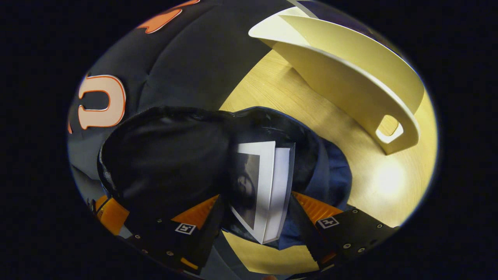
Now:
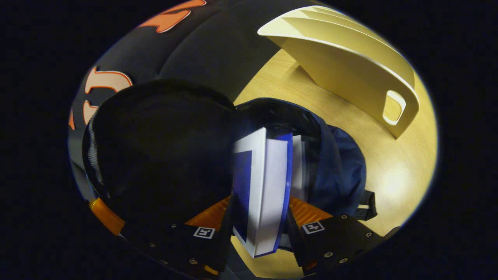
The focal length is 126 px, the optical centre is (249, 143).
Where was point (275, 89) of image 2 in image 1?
[267, 89]
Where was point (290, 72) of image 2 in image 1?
[284, 71]
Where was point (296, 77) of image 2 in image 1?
[290, 77]
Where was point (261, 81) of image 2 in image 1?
[253, 78]
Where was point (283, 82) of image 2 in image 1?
[276, 82]
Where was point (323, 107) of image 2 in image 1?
[315, 113]
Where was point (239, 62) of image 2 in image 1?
[231, 59]
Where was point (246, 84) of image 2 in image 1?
[238, 83]
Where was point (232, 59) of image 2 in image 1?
[224, 56]
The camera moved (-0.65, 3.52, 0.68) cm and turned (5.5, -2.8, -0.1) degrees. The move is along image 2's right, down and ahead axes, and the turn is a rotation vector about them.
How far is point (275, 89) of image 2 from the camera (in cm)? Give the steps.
In image 1: (267, 89)
Lens distortion: too large to triangulate
Depth ≈ 32.0 cm
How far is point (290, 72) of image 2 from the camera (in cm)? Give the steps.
In image 1: (284, 71)
Lens distortion: too large to triangulate
Depth ≈ 28.8 cm
